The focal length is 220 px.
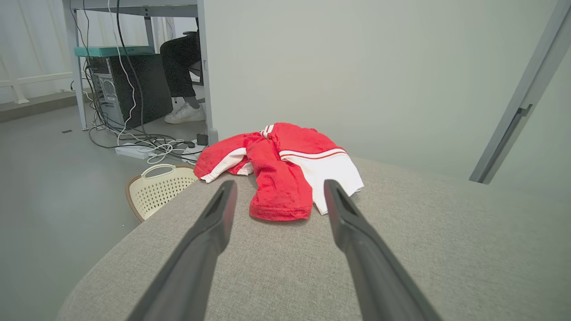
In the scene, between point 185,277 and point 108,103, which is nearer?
point 185,277

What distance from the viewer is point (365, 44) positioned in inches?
24.71

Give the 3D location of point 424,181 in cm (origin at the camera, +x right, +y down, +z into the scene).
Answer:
(26.1, 2.0, 40.7)

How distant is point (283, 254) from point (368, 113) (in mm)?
608

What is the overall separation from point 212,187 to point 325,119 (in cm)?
52.2

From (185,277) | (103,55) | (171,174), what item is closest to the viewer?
(185,277)

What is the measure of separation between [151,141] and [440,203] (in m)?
1.439

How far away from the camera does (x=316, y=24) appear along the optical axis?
64.3 cm

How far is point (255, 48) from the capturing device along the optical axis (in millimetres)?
732

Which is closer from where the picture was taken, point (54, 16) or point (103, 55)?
point (103, 55)

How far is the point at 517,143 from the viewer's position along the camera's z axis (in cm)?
61.2

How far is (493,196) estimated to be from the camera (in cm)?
37.8

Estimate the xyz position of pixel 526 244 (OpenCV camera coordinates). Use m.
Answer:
(0.311, 0.096, 0.266)

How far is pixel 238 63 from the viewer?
77.5cm

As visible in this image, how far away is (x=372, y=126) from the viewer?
72.3 cm

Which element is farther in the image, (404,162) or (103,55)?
(103,55)

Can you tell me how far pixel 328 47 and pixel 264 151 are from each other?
0.487m

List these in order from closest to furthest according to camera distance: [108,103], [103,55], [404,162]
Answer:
[404,162]
[103,55]
[108,103]

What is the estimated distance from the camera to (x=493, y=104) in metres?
0.587

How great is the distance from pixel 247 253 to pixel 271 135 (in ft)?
0.725

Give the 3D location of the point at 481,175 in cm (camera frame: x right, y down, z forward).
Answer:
(62.9, 1.7, 68.5)

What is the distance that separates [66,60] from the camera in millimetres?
1729

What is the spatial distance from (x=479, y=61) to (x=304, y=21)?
0.492 metres
